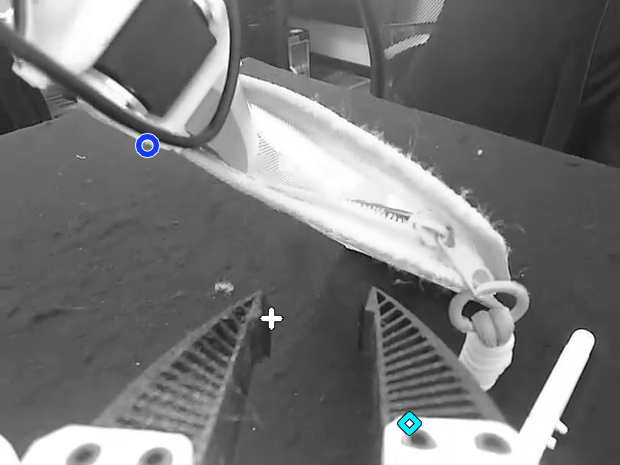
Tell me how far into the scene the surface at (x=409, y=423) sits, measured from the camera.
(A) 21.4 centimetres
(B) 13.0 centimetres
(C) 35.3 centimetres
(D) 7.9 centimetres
D
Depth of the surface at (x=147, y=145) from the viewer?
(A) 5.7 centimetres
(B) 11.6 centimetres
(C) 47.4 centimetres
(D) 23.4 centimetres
C
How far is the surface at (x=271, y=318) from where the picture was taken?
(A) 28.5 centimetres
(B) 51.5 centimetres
A
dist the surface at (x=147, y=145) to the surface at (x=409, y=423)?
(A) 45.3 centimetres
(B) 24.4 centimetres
A
